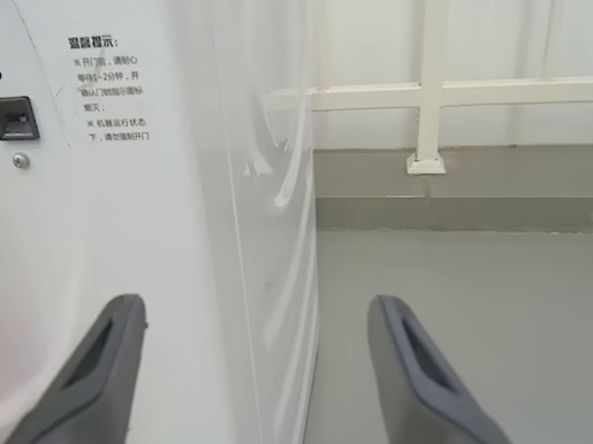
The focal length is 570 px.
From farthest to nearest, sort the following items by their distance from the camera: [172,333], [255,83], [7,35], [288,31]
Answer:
[288,31]
[255,83]
[172,333]
[7,35]

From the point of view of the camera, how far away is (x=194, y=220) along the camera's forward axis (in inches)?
10.35

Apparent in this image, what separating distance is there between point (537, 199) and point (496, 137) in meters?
0.24

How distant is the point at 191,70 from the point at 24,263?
0.518 ft

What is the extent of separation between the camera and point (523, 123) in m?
1.24

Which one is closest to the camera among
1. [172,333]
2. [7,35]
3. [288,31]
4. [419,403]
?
[419,403]

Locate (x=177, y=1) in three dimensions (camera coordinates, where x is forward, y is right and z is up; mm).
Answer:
(226, -48, 88)

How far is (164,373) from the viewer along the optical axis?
310 millimetres

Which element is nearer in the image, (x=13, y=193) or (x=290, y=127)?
(x=13, y=193)

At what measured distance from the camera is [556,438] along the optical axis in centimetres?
65.5

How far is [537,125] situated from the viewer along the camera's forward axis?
124.0 cm

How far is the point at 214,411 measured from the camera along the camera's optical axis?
1.046 ft

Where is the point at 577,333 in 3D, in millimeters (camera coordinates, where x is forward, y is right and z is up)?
(824, 395, -159)

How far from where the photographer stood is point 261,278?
0.39 m

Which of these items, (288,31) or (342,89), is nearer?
(288,31)

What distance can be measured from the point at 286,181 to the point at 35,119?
0.25 metres

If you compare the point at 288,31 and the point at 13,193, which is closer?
the point at 13,193

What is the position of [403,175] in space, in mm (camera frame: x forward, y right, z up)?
(1184, 213, 94)

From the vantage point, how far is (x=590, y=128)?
1229 mm

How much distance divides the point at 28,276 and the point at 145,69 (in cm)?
15.6

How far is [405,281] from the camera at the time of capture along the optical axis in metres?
0.97

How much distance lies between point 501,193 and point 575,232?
15.0 centimetres

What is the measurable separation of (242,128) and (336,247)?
76.7 cm
